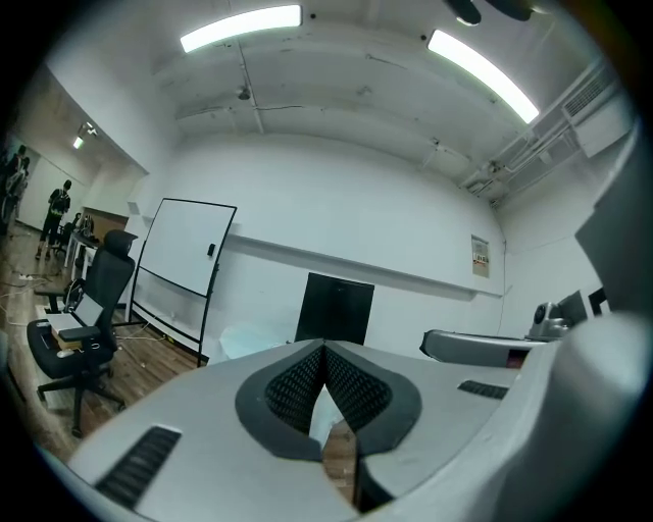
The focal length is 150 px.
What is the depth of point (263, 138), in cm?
169.1
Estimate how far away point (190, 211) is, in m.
1.275
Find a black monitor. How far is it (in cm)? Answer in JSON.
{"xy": [336, 311], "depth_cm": 85.1}
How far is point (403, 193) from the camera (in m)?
1.613
